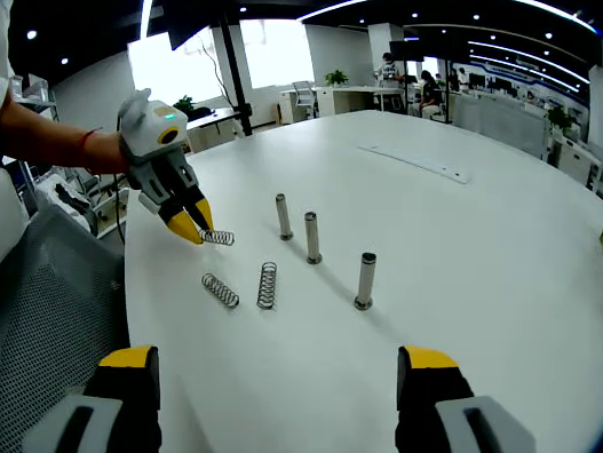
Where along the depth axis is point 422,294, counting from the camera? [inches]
The depth is 8.2in.
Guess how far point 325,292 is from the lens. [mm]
That's 229mm.
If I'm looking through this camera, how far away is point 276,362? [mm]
I'd estimate 171mm.
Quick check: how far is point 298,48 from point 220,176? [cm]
Somewhere around 545.1cm.
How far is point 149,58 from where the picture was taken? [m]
Roughly 2.864m.
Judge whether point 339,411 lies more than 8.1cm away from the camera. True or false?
true
